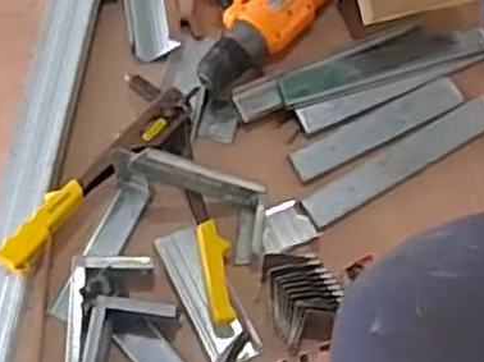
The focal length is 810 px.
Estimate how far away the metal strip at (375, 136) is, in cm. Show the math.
Edges: (293, 169), (457, 87)
Real size ≈ 19.4 cm
Size in the image = √((457 − 293)² + (169 − 87)²) = 183 px
Depth = focal length × real size / size in the image = 810 × 19.4 / 183 = 85.9 cm
